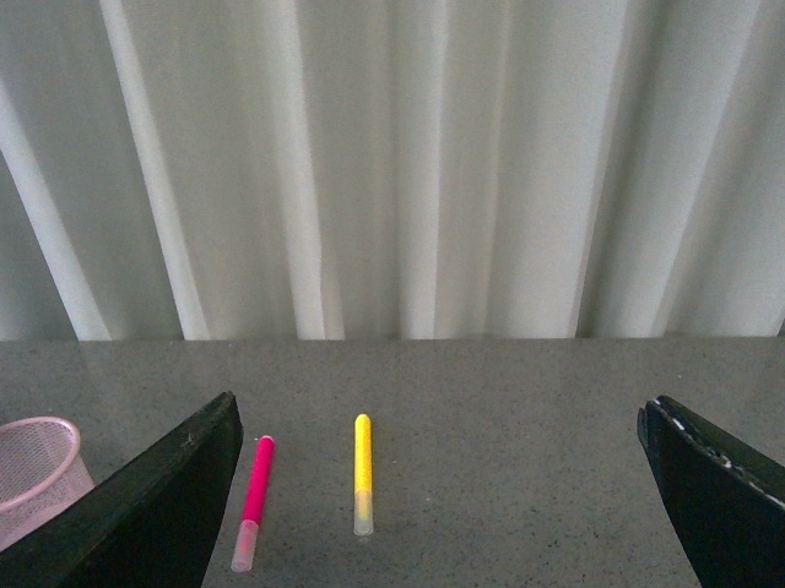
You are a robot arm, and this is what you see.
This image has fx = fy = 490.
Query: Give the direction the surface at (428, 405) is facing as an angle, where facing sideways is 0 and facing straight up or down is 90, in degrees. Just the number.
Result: 90
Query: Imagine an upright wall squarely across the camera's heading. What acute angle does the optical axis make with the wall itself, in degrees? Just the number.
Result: 63
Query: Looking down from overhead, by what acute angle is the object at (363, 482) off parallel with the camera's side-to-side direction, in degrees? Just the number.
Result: 87
